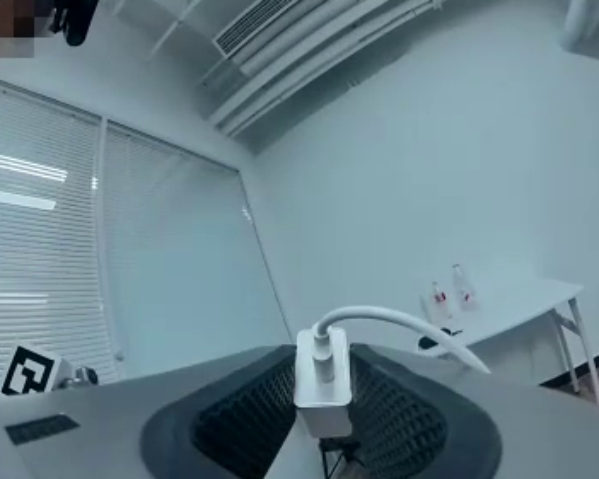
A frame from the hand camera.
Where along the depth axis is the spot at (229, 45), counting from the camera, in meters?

~1.501 meters.

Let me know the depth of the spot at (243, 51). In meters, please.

~1.592 meters.

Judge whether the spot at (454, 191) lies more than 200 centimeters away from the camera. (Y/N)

N.

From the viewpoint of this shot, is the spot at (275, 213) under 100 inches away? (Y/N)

Y.

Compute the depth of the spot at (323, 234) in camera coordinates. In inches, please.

~75.7 inches.

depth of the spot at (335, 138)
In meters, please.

~1.931 meters.

